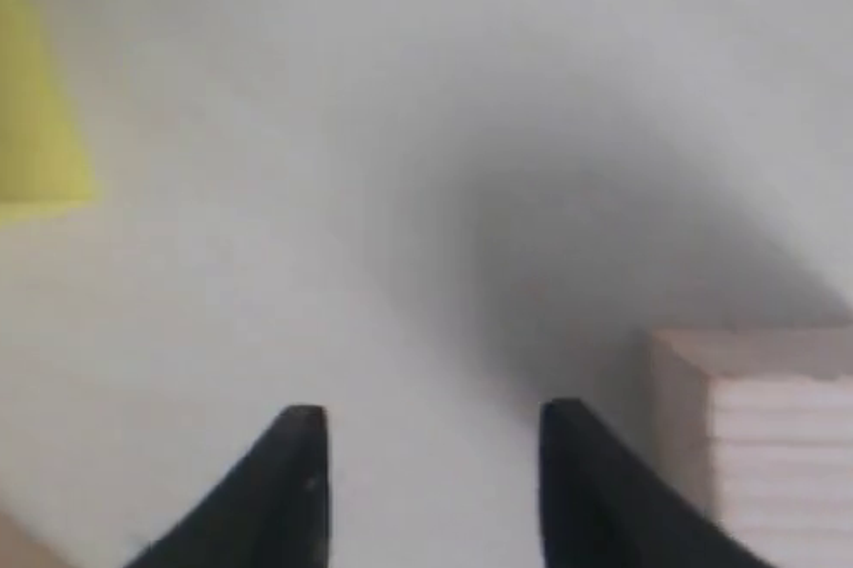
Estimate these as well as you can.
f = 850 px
> Holding the grained pale cube @ (826, 444) still, which way must the gripper be shifted, left or right as the camera sees it, to end up at the grained pale cube @ (826, 444)?
Right
> If a crop mistakenly cut the grained pale cube @ (826, 444) out of the photo, which half was removed, left or right?
Right
